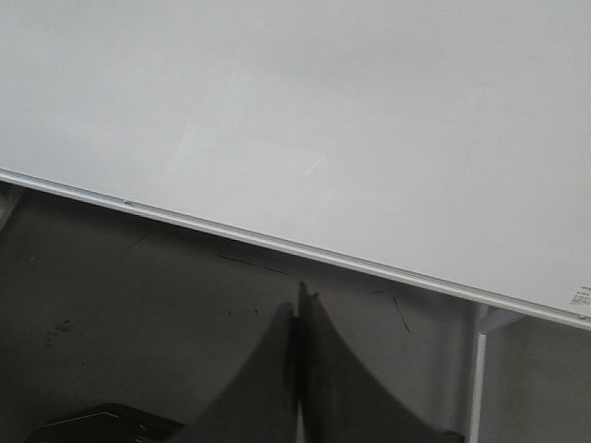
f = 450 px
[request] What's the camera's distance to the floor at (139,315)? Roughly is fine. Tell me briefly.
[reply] I'd estimate 117 cm.
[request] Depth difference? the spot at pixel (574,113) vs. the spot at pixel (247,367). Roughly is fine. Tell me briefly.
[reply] Just about 29 cm.
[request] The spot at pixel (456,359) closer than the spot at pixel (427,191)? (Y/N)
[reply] N
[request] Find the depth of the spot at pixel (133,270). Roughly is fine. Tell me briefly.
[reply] Depth: 121 cm.
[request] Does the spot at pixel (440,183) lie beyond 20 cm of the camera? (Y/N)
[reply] Y
